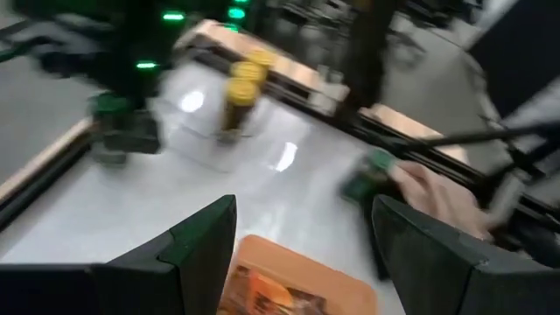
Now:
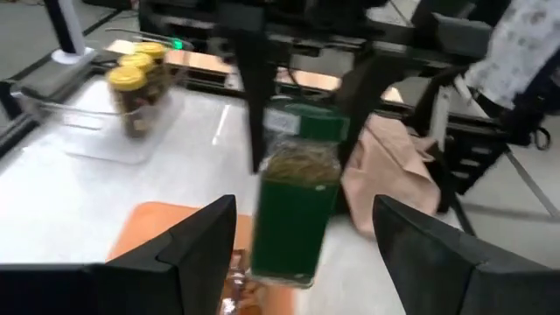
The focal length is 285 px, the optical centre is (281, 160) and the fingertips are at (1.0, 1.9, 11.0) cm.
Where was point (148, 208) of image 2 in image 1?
[251, 241]
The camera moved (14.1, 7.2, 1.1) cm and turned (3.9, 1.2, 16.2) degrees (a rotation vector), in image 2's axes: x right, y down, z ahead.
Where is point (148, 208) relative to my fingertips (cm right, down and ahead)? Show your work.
Match in image 1: (251, 241)
Lens distortion: small
With the camera's turn undone = (251, 241) rotated by (-3.9, -1.2, -16.2) degrees = (271, 269)
Disparity in x = 271 - 148 = 123 px
Pixels from centre = 271 - 281 = -10 px
Depth = (focal length * move right - pixels from centre * move ahead) / disparity = (285 * 14.1 - (-10) * 1.1) / 123 = (4018.5 - (-11)) / 123 = 4029.5 / 123 = 32.8 cm
Right of the camera: about -15.5 cm
Down from the camera: about 5.6 cm
Offset = (right, down, depth) - fingertips = (-15.5, 5.6, 32.8) - (1.0, 1.9, 11.0) = (-16.5, 3.7, 21.8) cm
Would the fingertips close on that exact spot? no
